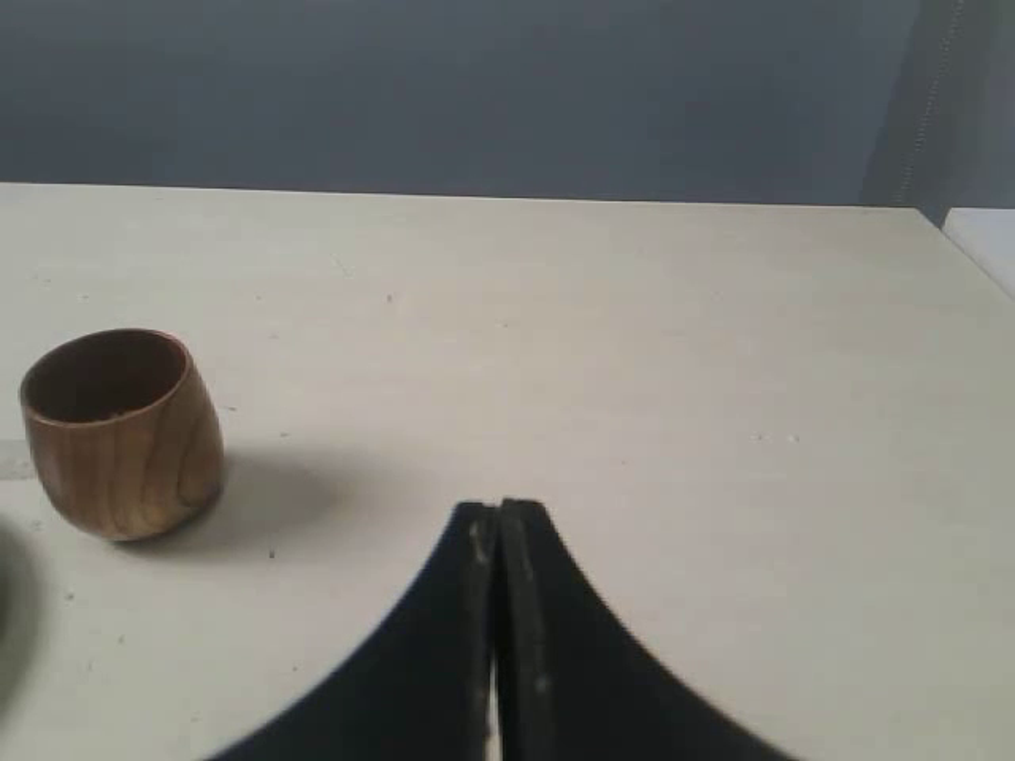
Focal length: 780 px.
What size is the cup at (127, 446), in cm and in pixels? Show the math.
Physical span ≈ 9.3 cm
Edges: (85, 337), (161, 532)
Span in pixels = √((161 - 85)² + (532 - 337)²) = 209 px
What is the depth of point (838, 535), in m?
0.373
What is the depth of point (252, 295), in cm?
53.6
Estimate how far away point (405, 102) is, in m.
0.881
